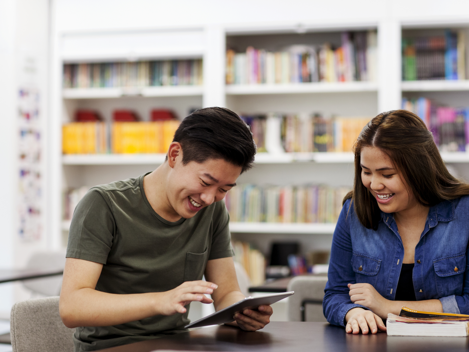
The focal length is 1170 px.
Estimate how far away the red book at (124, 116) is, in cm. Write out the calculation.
Edges: (112, 117), (139, 117)
Physical size ≈ 12.7 cm
Size in the image = 139 - 112 = 27 px
Depth = focal length × physical size / size in the image = 1170 × 12.7 / 27 = 550.3 cm
